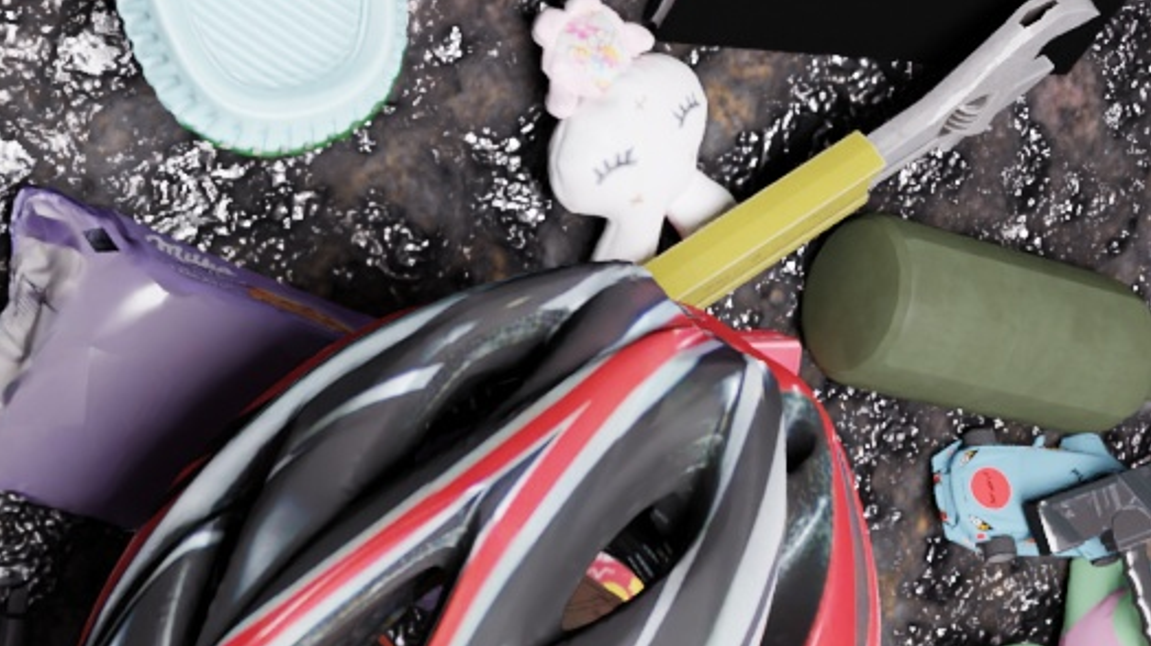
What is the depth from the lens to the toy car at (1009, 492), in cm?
89.1
